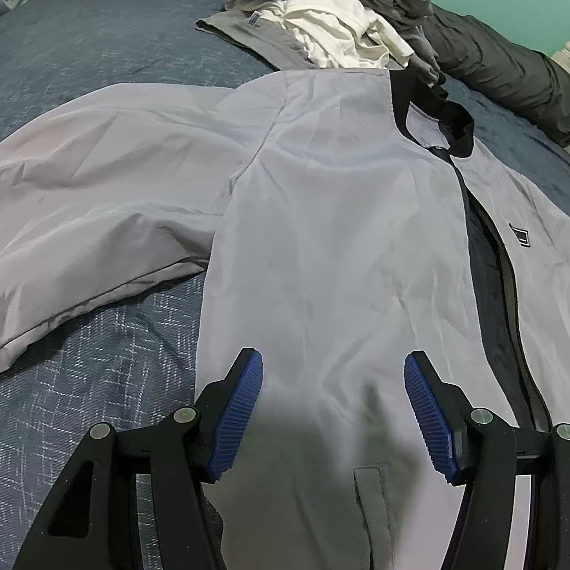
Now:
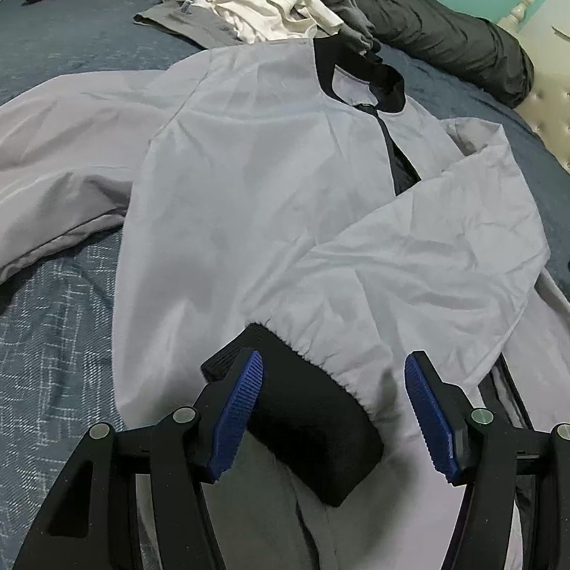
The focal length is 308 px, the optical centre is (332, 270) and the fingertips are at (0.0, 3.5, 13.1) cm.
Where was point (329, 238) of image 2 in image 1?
[417, 309]
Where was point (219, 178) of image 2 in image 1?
[307, 235]
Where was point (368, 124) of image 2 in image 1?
[446, 175]
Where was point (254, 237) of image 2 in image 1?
[341, 304]
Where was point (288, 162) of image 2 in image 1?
[375, 219]
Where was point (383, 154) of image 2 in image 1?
[459, 209]
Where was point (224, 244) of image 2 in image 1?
[311, 312]
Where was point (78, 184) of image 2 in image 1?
[147, 229]
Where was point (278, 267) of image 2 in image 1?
[366, 341]
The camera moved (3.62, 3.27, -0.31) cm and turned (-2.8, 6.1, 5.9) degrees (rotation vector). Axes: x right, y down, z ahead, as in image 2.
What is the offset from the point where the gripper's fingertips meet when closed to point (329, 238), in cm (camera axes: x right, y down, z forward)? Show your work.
Match in image 1: (417, 309)
Lens distortion: small
Corrected for the turn = (417, 309) rotated by (2.8, -6.1, -5.9) degrees = (385, 286)
Shift in x = 385 - 329 = 56 px
Pixels from centre = 385 - 332 = 53 px
Depth = (focal length * move right - pixels from centre * move ahead) / shift = (308 * 3.62 - 53 * (-0.31)) / 56 = (1114.96 - (-16.43)) / 56 = 1131.39 / 56 = 20.2 cm
Right of the camera = (x - centre x) * depth / focal length = (329 - 332) * 20.2 / 308 = -0.2 cm
Down from the camera = (y - centre y) * depth / focal length = (238 - 270) * 20.2 / 308 = -2.1 cm
From the fingertips = (right, down, depth) - fingertips = (-0.2, -2.1, 20.2) - (0.0, 3.5, 13.1) = (-0.2, -5.6, 7.1) cm
Between the fingers? no
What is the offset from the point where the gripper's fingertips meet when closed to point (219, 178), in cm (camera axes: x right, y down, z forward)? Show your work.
Match in image 1: (307, 235)
Lens distortion: too large to triangulate
Depth ≈ 18.6 cm
Right of the camera ≈ -7.4 cm
Down from the camera ≈ -6.1 cm
From the fingertips = (right, down, depth) - fingertips = (-7.4, -6.1, 18.6) - (0.0, 3.5, 13.1) = (-7.4, -9.6, 5.5) cm
Between the fingers? no
